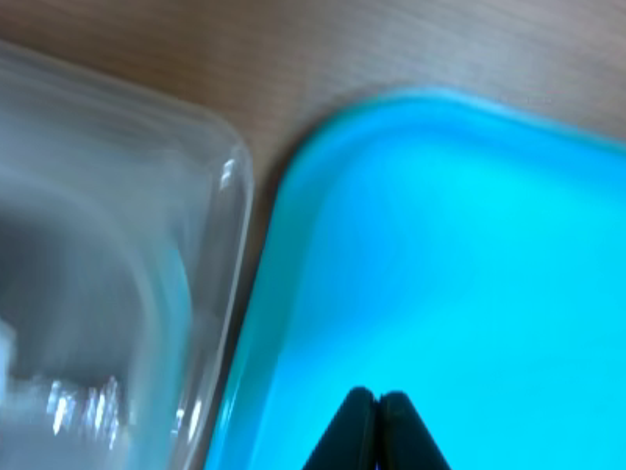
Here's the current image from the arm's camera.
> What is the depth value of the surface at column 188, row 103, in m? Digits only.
0.167
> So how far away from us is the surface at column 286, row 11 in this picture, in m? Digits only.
0.159
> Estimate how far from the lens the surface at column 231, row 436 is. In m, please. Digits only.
0.189
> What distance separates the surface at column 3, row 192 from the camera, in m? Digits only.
0.175
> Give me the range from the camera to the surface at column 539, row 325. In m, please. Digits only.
0.184
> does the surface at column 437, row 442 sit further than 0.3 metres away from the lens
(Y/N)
N
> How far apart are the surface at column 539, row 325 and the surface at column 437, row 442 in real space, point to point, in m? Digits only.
0.062
